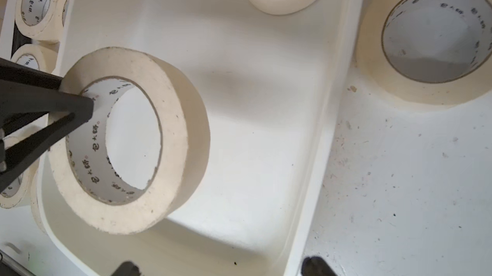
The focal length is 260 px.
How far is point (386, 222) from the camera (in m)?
0.255
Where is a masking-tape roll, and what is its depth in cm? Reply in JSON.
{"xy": [121, 208], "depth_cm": 18.1}
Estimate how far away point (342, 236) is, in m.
0.269
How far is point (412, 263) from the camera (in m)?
0.245
